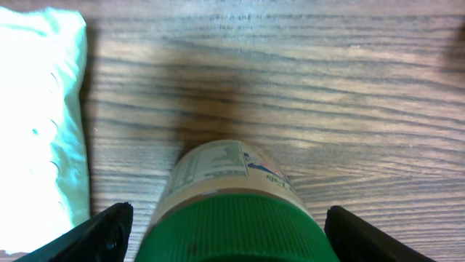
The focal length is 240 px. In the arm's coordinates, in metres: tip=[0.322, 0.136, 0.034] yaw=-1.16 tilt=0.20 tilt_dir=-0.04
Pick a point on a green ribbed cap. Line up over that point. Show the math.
Green ribbed cap: pixel (232, 233)
Where the gripper would land: (224, 173)
Error right in the picture ≈ -0.001 m
Error up in the picture ≈ 0.017 m, after correcting for the viewing angle (in raw pixels, the point is below the landing spot)
Picture right, in the arm's axes = (cos(yaw), sin(yaw)) = (cos(-1.16), sin(-1.16)) = (0.399, -0.917)
Picture up, in the arm's axes = (-sin(yaw), cos(yaw)) = (0.917, 0.399)
Move = error right × picture right + error up × picture up = -0.001 × (0.399, -0.917) + 0.017 × (0.917, 0.399) = (0.015, 0.008) m
Target = tip + move = (0.322, 0.136) + (0.015, 0.008) = (0.337, 0.144) m
Distance to move = √(0.015² + 0.008²) = 0.017 m
Already lined up (within 0.02 m)? 0.017 < 0.02, so yes
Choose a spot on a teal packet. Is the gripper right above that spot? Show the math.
Teal packet: pixel (36, 116)
Where the gripper would land: (224, 173)
Error right in the picture ≈ -0.078 m
Error up in the picture ≈ 0.038 m
Picture right, in the arm's axes = (cos(yaw), sin(yaw)) = (cos(-1.16), sin(-1.16)) = (0.399, -0.917)
Picture up, in the arm's axes = (-sin(yaw), cos(yaw)) = (0.917, 0.399)
Move = error right × picture right + error up × picture up = -0.078 × (0.399, -0.917) + 0.038 × (0.917, 0.399) = (0.004, 0.087) m
Target = tip + move = (0.322, 0.136) + (0.004, 0.087) = (0.326, 0.223) m
Distance to move = √(0.004² + 0.087²) = 0.087 m
Lined up (within 0.02 m)? 0.087 ≥ 0.02, so no
